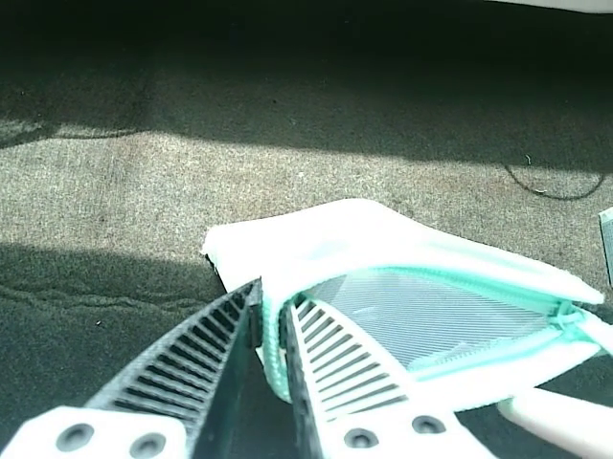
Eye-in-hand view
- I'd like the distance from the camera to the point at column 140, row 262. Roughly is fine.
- ~0.24 m
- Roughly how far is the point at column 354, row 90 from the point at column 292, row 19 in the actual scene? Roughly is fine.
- ~0.06 m
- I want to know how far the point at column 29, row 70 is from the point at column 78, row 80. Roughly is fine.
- ~0.03 m
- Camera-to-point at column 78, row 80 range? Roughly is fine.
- ~0.25 m
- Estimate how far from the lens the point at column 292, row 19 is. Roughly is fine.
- ~0.26 m
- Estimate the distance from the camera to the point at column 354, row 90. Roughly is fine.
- ~0.25 m
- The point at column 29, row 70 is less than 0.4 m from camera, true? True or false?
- true
